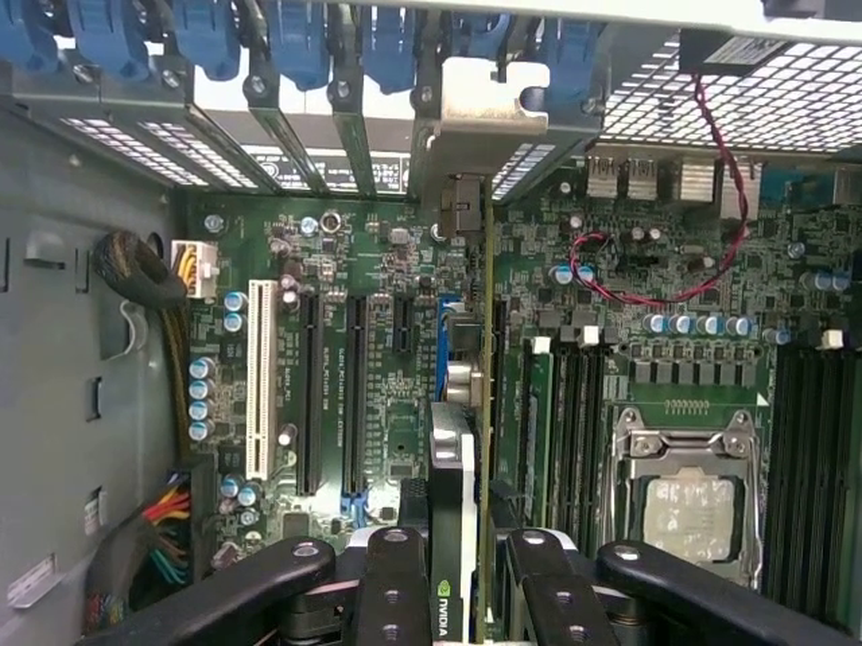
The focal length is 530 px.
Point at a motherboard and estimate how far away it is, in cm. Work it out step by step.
Position in the image: (633, 411)
Edge pixels: (190, 372), (780, 379)
Size in the image = sqrt((780 - 190)^2 + (379 - 372)^2) = 590 px
True size: about 27.3 cm
Depth = focal length * true size / size in the image = 530 * 27.3 / 590 = 24.5 cm
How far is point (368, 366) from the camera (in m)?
0.241
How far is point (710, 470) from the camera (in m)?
0.247
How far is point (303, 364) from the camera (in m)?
0.236
